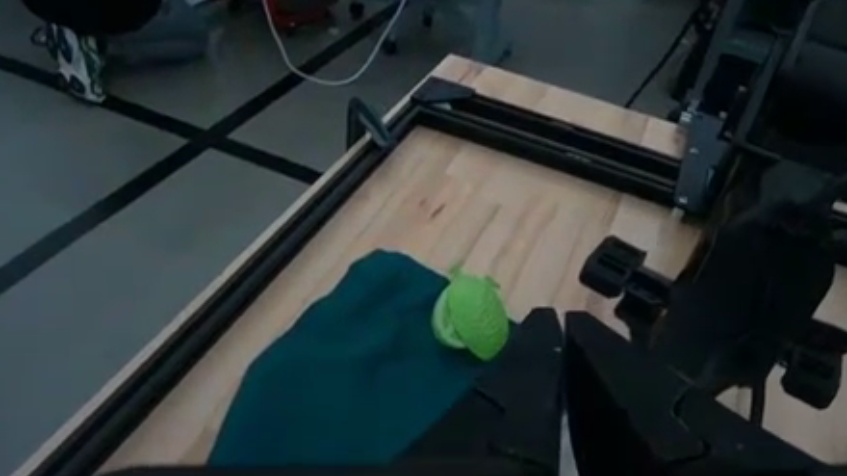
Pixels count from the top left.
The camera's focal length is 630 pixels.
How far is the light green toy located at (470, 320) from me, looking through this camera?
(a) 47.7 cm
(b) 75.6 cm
a
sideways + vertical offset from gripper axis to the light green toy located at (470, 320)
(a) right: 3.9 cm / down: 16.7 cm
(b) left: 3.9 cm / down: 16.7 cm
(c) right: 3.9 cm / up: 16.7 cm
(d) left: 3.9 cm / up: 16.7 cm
b
